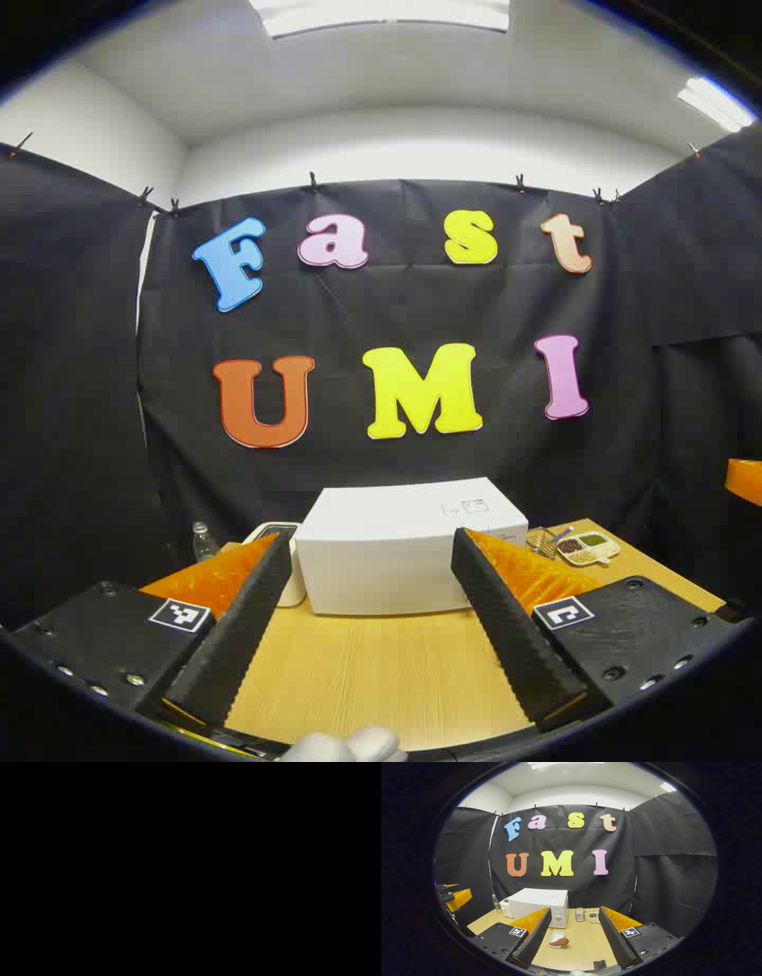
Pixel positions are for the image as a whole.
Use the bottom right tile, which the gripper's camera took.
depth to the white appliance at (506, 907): 57.5 centimetres
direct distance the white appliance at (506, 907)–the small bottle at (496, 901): 18.1 centimetres
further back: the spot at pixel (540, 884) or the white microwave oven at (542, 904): the spot at pixel (540, 884)
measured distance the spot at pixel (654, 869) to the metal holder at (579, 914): 81.6 centimetres
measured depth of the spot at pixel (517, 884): 100.3 centimetres
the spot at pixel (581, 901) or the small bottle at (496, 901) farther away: the spot at pixel (581, 901)
